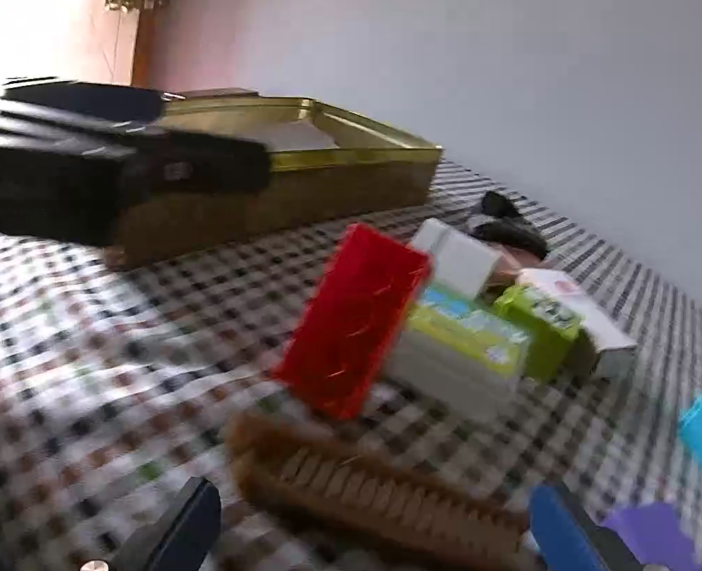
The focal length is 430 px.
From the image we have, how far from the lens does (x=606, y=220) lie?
476 millimetres

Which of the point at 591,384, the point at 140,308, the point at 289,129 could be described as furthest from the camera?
the point at 289,129

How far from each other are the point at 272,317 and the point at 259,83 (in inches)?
28.97

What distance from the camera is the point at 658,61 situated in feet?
1.202

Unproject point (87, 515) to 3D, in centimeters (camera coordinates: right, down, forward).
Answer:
(-8.3, 6.6, 9.8)

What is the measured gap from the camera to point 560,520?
0.082m

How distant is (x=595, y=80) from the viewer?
1.408 ft

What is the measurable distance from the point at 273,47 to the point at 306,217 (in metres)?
0.630

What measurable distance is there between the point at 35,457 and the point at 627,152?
601 mm

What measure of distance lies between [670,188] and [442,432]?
472 mm

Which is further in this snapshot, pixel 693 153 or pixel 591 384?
pixel 693 153

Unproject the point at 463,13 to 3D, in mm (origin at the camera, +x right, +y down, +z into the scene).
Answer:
(150, -399, 506)

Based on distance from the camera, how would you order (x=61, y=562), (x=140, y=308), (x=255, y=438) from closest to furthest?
(x=61, y=562)
(x=255, y=438)
(x=140, y=308)

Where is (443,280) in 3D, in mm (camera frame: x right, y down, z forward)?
(53, -4, 241)

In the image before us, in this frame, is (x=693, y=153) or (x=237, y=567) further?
(x=693, y=153)

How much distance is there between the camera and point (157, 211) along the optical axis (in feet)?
0.683

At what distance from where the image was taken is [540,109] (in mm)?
490

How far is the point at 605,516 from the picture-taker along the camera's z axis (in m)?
0.134

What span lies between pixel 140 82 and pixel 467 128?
0.798 meters

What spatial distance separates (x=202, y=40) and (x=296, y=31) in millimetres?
312

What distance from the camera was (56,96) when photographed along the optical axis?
0.141 meters

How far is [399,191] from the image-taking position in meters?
0.342

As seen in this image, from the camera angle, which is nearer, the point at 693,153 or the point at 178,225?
the point at 178,225
